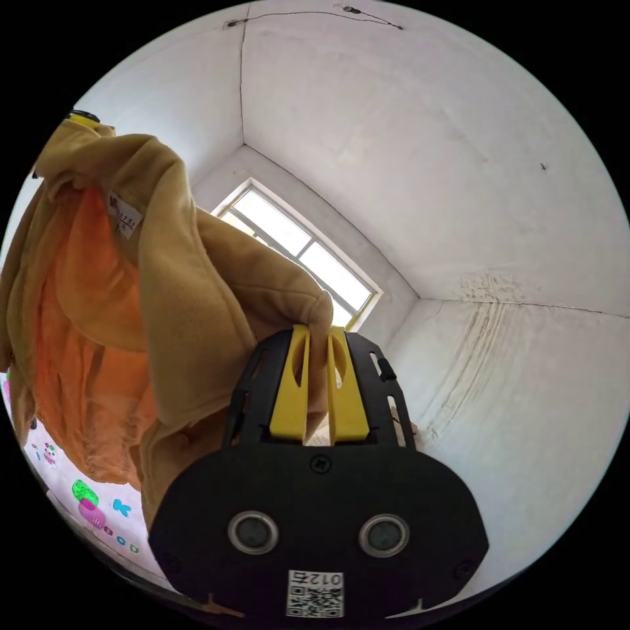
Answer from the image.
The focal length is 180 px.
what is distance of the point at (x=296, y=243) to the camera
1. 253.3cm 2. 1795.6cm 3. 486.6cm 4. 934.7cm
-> 1
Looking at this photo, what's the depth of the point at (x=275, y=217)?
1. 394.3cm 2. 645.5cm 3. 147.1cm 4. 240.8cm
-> 4
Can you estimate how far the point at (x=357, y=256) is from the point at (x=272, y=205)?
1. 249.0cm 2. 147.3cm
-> 2
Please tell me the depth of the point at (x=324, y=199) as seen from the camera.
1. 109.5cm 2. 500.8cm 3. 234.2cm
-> 3
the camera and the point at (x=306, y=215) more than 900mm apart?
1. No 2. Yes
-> 2
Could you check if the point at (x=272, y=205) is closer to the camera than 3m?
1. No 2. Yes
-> 2
